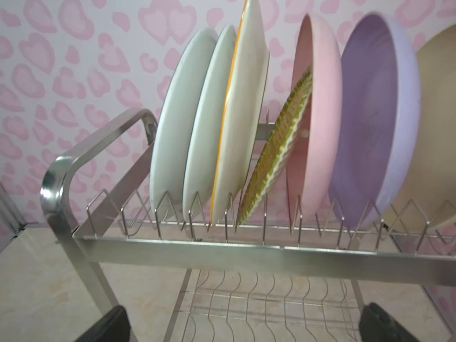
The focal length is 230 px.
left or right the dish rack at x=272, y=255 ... Right
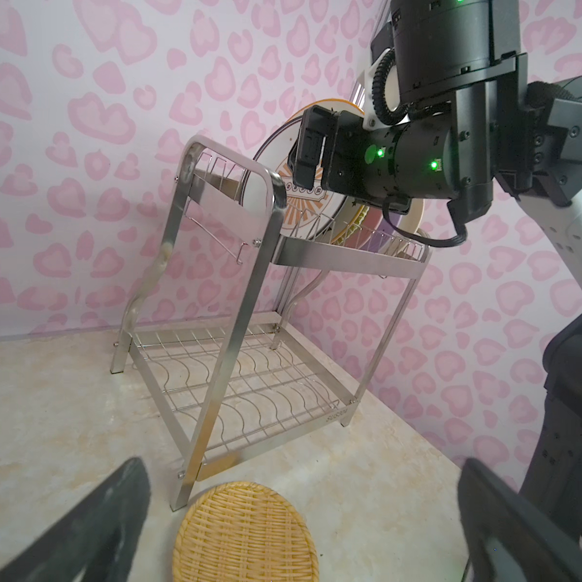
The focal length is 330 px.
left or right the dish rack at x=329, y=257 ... Right
